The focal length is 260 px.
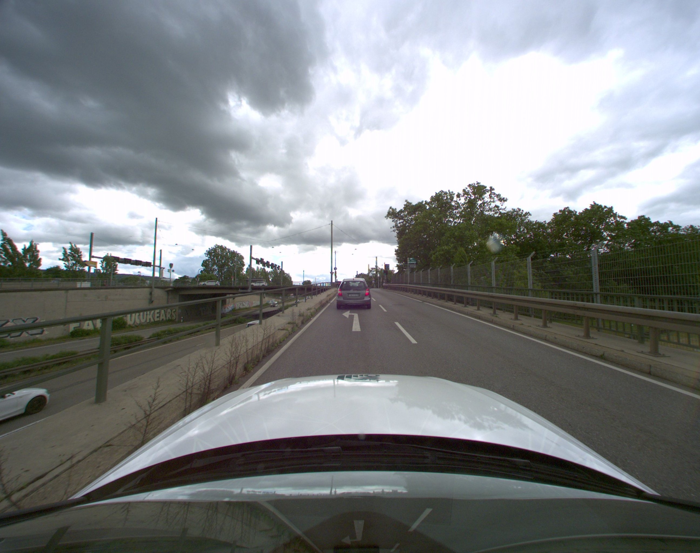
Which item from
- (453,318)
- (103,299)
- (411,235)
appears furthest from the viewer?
(103,299)

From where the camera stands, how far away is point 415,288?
22194 millimetres

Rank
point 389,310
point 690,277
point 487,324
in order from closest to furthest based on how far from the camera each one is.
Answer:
point 690,277, point 487,324, point 389,310

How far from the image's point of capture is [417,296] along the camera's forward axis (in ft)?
67.1

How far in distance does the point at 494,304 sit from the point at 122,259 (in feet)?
248

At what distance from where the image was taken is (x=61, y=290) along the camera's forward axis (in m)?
30.7

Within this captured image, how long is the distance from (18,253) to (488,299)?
211 feet

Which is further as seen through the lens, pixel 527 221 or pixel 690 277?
pixel 527 221

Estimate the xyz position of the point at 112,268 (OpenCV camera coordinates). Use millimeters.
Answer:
(-45444, -1170, 49086)

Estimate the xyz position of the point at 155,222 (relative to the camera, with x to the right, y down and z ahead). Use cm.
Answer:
(-3439, -901, 4513)

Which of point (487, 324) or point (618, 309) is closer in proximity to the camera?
point (618, 309)

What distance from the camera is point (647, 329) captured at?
4.75 m

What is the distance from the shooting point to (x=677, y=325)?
13.9 ft

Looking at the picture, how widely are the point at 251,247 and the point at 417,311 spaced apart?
44976 mm

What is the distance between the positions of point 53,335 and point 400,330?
139 feet

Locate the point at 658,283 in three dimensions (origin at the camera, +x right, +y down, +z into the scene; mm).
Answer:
(6220, 178, 5377)

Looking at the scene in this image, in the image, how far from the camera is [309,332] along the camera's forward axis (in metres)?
7.49

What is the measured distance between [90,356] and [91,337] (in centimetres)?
1747

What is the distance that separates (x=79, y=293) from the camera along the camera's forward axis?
108 feet

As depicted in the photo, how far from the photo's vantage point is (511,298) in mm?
8874

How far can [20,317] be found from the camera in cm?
2687

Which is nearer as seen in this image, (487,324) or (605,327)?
(605,327)

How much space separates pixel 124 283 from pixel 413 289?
141ft
